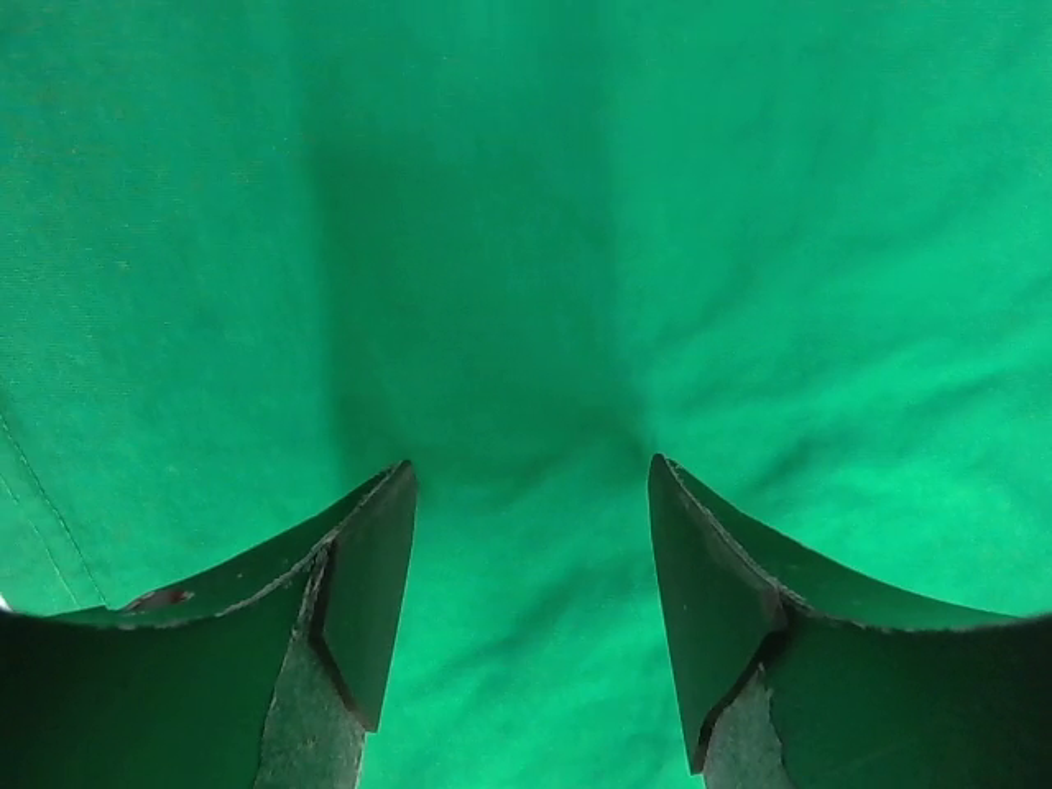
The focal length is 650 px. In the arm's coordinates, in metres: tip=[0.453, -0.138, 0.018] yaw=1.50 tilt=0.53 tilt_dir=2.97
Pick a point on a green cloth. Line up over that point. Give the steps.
Green cloth: at (516, 247)
Going straight down, the gripper lands at: (527, 475)
Gap right in the picture ~ -0.002 m
Gap up in the picture ~ 0.052 m
Picture right, in the arm's axes = (cos(yaw), sin(yaw)) = (cos(1.50), sin(1.50)) = (0.071, 0.997)
Picture up, in the arm's axes = (-sin(yaw), cos(yaw)) = (-0.997, 0.071)
Move = gap right * picture right + gap up * picture up = -0.002 * (0.071, 0.997) + 0.052 * (-0.997, 0.071) = (-0.052, 0.002) m
Target = tip + move = (0.453, -0.138) + (-0.052, 0.002) = (0.401, -0.136) m
Length of the move = sqrt((-0.052)**2 + 0.002**2) = 0.052 m
Lined up before moving (within 0.02 m)? 0.052 >= 0.02, so no
